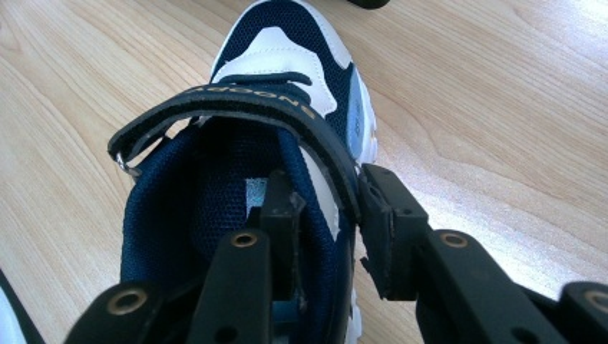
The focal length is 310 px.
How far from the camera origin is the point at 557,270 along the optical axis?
5.78 inches

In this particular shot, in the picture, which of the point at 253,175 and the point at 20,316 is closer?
the point at 253,175

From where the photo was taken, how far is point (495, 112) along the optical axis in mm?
177

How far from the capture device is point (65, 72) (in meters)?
0.242

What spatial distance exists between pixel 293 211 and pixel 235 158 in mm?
39

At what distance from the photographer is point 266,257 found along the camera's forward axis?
0.211 feet

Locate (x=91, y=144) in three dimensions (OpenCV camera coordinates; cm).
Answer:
(-14.7, -1.9, 21.5)

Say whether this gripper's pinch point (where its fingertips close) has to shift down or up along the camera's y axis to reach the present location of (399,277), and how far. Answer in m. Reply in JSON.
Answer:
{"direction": "down", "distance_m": 0.019}

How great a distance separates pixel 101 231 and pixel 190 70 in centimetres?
12.2

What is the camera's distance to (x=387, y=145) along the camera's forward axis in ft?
0.590

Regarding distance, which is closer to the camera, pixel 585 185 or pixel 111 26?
pixel 585 185

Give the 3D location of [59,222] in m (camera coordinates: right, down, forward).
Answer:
(-0.157, 0.033, 0.199)

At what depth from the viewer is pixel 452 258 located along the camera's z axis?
0.206 ft

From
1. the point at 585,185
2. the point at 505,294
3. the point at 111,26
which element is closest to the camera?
the point at 505,294

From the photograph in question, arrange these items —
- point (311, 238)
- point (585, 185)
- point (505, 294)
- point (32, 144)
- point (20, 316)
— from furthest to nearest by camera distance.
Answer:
point (32, 144), point (20, 316), point (585, 185), point (311, 238), point (505, 294)

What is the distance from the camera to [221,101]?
0.272 feet

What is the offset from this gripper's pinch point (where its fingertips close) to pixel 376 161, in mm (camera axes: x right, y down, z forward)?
(33, -12, 65)

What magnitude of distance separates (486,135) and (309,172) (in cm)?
13.3

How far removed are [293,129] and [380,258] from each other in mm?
42

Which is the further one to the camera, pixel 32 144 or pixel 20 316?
pixel 32 144

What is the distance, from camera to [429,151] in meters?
0.175

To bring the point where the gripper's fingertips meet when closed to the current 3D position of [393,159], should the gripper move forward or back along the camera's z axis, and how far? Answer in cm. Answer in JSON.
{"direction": "forward", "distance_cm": 6.4}

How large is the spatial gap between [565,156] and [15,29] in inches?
16.41

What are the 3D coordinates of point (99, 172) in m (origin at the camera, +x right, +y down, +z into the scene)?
(-0.135, 0.001, 0.206)

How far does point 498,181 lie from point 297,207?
13.4cm

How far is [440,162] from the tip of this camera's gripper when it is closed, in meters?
0.090

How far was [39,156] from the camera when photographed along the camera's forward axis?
21.9 cm
